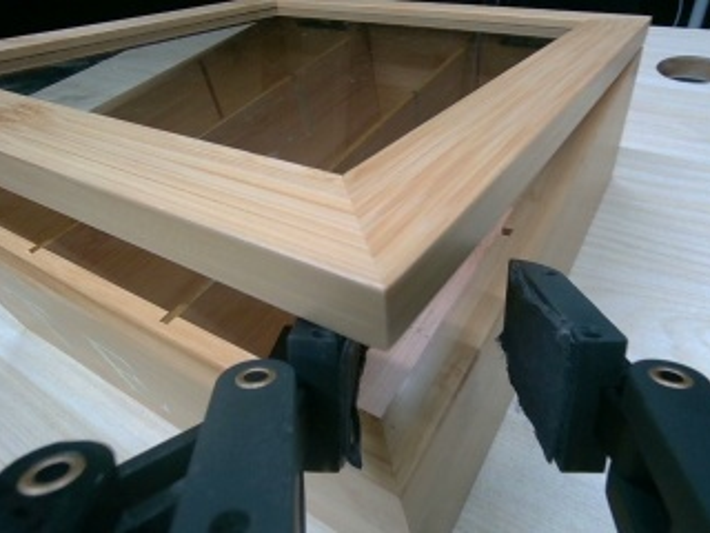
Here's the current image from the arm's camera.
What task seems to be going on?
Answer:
The gripper seems to be opening or closing the lid of a wooden box.
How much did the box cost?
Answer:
Can't tell from the photo.
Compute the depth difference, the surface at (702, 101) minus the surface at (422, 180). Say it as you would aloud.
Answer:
Twenty-two centimetres
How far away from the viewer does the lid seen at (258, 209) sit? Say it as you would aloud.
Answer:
Eight centimetres
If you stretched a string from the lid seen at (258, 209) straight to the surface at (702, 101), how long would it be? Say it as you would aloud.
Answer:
Thirty-six centimetres
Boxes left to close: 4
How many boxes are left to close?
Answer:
There are 4 boxes left to close.
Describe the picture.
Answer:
A black two-fingered gripper is at the corner of a light wooden box with a partly raised, glass-topped lid, on a pale wood-grain table.
